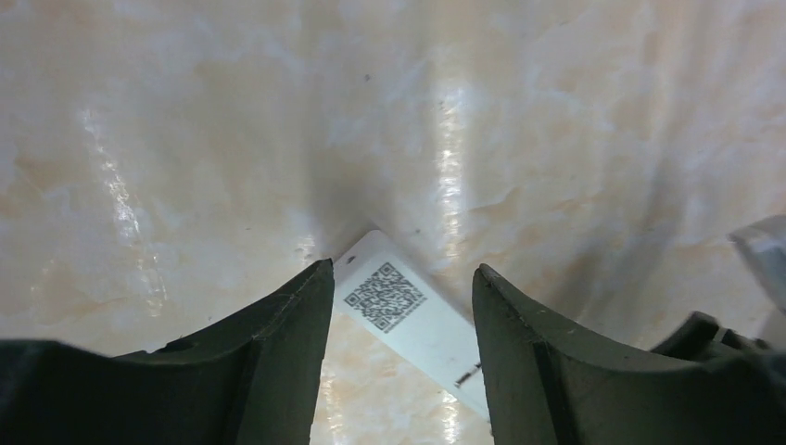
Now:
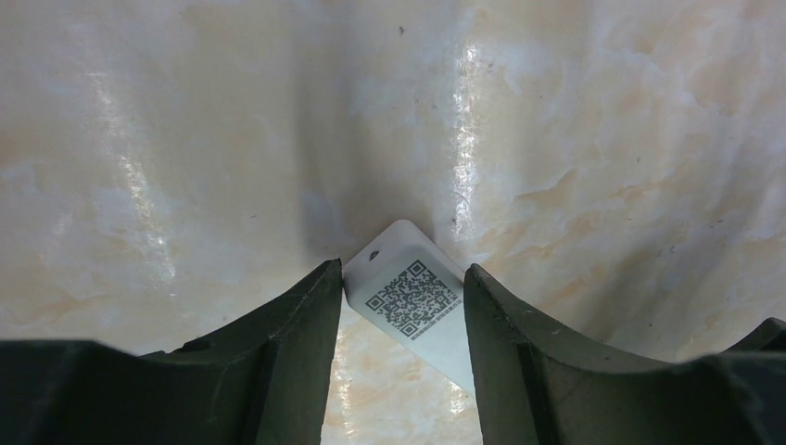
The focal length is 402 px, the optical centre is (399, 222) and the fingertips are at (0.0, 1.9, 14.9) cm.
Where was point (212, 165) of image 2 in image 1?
[215, 186]
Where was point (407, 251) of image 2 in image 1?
[379, 256]
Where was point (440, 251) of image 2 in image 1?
[408, 256]
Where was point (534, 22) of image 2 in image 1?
[475, 70]
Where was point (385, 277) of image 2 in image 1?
[360, 277]
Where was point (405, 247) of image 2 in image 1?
[377, 252]
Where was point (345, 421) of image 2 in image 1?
[328, 416]
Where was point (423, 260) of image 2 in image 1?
[391, 262]
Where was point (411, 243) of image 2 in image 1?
[383, 249]
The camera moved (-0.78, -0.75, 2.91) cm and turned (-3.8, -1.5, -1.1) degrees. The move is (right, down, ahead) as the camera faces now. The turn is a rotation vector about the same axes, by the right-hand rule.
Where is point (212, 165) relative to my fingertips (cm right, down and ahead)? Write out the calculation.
Same point in image 1: (215, 186)
Lens distortion: small
With the camera's turn undone = (215, 186) rotated by (3.8, 1.5, 1.1) degrees = (227, 156)
Disparity in x = 227 - 212 = 15 px
Pixels from centre = 227 - 399 = -172 px
Depth = (focal length · move right - pixels from centre · move ahead) / disparity = (402 · (-0.78) - (-172) · 2.91) / 15 = (-313.56 - (-500.52)) / 15 = 186.96 / 15 = 12.5 cm
Right of the camera = (x - centre x) · depth / focal length = (212 - 399) · 12.5 / 402 = -5.8 cm
Down from the camera = (y - centre y) · depth / focal length = (165 - 222) · 12.5 / 402 = -1.8 cm
Offset = (right, down, depth) - fingertips = (-5.8, -1.8, 12.5) - (0.0, 1.9, 14.9) = (-5.8, -3.7, -2.4) cm
Between the fingers? no
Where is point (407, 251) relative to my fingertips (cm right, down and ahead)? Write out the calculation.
Same point in image 1: (379, 256)
Lens distortion: small
With the camera's turn undone = (379, 256) rotated by (3.8, 1.5, 1.1) degrees = (389, 229)
Disparity in y = 229 - 251 = -22 px
Pixels from centre = 229 - 222 = 7 px
Depth = (focal length · move down - pixels from centre · move ahead) / disparity = (402 · (-0.75) - 7 · 2.91) / (-22) = (-301.5 - 20.37) / (-22) = -321.87 / (-22) = 14.6 cm
Right of the camera = (x - centre x) · depth / focal length = (407 - 399) · 14.6 / 402 = 0.3 cm
Down from the camera = (y - centre y) · depth / focal length = (251 - 222) · 14.6 / 402 = 1.1 cm
Offset = (right, down, depth) - fingertips = (0.3, 1.1, 14.6) - (0.0, 1.9, 14.9) = (0.3, -0.8, -0.3) cm
Between the fingers? yes
